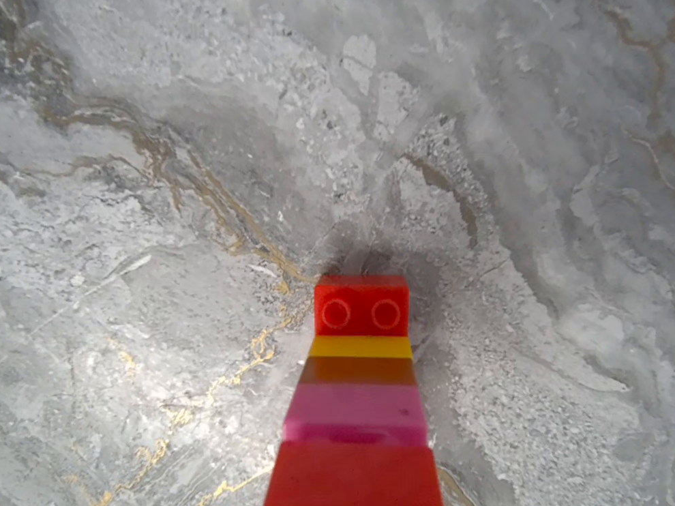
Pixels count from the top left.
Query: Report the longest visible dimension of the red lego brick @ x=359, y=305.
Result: 1.2 inches
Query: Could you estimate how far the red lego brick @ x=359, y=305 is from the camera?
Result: 5.6 inches
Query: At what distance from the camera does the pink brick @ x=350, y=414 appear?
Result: 4.1 inches
